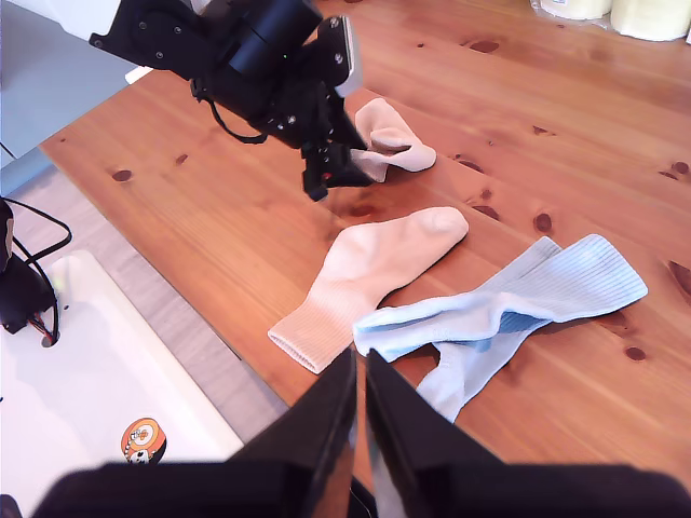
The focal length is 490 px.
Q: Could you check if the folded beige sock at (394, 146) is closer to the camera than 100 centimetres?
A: yes
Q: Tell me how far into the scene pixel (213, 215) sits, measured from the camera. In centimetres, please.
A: around 58.5 centimetres
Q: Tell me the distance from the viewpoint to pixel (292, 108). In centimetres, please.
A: around 41.3 centimetres
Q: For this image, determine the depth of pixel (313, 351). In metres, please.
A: around 0.449 metres
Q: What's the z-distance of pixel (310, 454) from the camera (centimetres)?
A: around 8.0 centimetres
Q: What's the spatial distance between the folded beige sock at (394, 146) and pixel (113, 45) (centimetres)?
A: around 28.4 centimetres
